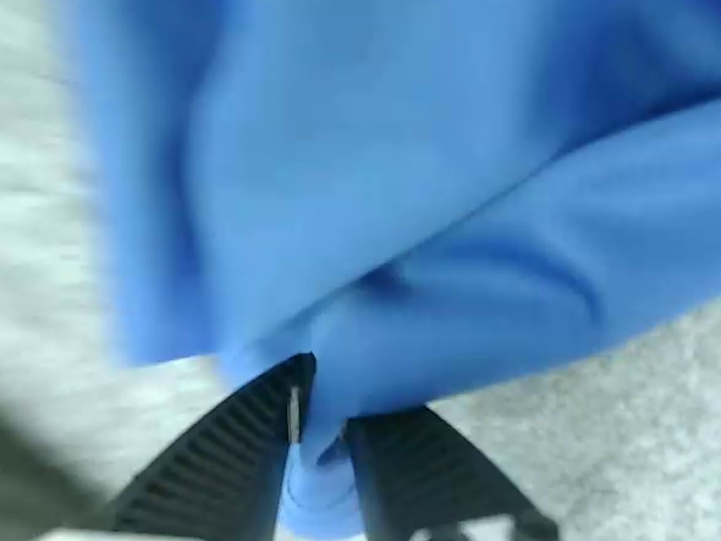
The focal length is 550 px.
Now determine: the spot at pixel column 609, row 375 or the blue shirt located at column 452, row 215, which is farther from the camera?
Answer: the spot at pixel column 609, row 375
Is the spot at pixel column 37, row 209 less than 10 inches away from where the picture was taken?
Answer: yes
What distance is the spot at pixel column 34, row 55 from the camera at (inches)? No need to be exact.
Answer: around 5 inches
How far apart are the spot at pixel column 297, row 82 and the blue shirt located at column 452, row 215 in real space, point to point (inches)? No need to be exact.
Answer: around 2 inches
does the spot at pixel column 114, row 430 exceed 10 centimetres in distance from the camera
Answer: yes
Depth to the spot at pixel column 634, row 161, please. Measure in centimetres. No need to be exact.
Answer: around 13 centimetres
